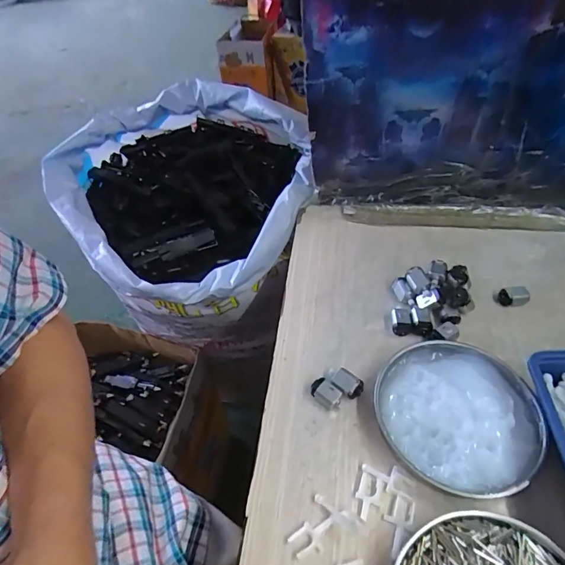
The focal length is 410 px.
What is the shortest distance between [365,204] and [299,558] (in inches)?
16.11

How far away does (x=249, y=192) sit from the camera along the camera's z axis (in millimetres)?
658

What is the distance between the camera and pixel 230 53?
1976mm

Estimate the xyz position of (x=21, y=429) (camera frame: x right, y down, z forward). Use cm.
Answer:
(-16.3, 9.2, 25.5)

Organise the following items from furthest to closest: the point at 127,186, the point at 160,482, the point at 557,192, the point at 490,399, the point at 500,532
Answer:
1. the point at 127,186
2. the point at 557,192
3. the point at 160,482
4. the point at 490,399
5. the point at 500,532

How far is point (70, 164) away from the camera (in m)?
0.591

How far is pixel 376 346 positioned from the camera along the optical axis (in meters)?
0.412

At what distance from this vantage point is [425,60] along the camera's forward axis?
420 mm

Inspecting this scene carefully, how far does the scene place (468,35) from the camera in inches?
15.76

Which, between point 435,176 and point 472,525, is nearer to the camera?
point 472,525

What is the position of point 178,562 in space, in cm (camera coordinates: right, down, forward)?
(-9.2, 24.8, 36.1)

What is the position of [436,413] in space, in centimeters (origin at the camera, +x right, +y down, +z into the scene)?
(13.0, 11.1, 34.4)

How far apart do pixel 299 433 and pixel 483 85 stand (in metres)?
0.390

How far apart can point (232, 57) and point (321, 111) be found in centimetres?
177.1

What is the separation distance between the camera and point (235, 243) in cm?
60.3

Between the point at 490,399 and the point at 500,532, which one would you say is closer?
the point at 500,532

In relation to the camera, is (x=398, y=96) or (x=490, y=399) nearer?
(x=490, y=399)

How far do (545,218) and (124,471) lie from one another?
580 millimetres

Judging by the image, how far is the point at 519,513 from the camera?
28.8 cm

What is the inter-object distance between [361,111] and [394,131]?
0.052m

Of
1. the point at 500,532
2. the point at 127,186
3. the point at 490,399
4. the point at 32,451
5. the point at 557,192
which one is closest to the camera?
the point at 32,451

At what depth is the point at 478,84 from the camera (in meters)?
0.418

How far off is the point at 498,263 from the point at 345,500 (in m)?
0.326
